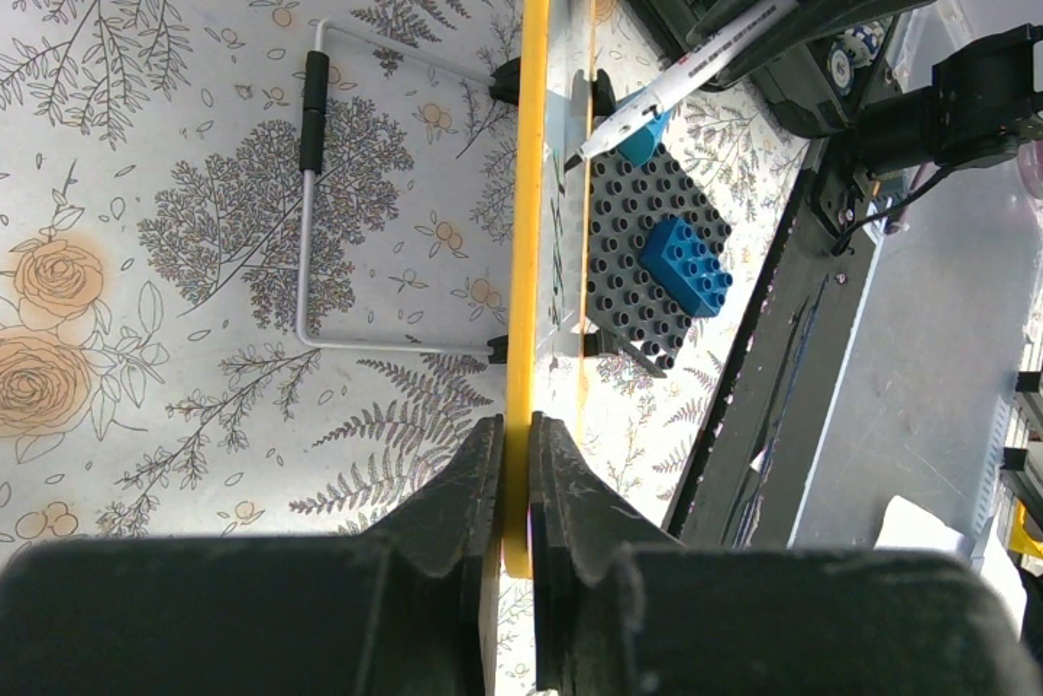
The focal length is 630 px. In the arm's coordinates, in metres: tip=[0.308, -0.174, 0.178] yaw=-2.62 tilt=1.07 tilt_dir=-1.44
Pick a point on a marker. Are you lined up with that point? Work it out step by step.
Marker: at (698, 65)
Spot straight below the gripper: (321, 417)
Offset right in the picture ≈ 0.059 m
Offset up in the picture ≈ 0.108 m
Picture right, in the arm's axes = (cos(yaw), sin(yaw)) = (cos(-2.62), sin(-2.62)) = (-0.867, -0.498)
Picture up, in the arm's axes = (-sin(yaw), cos(yaw)) = (0.498, -0.867)
Move = offset right × picture right + offset up × picture up = 0.059 × (-0.867, -0.498) + 0.108 × (0.498, -0.867) = (0.003, -0.123) m
Target = tip + move = (0.308, -0.174) + (0.003, -0.123) = (0.311, -0.297) m
Distance to move = √(0.003² + (-0.123)²) = 0.123 m
Lined up (within 0.02 m)? 0.123 ≥ 0.02, so no
